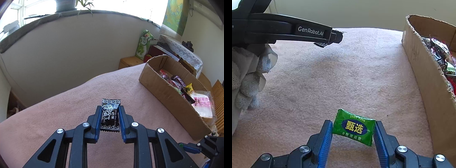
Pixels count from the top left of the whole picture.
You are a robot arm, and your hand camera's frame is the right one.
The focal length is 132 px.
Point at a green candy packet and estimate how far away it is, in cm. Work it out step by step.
Location: (353, 126)
Edges: (351, 139), (358, 115)
Size in the image = sqrt((358 - 351)**2 + (139 - 115)**2) = 25 px
Real size ~ 2.2 cm
Distance from the camera = focal length * real size / size in the image = 132 * 2.2 / 25 = 11.6 cm
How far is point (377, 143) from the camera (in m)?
0.096
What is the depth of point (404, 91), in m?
0.164
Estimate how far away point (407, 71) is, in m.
0.188
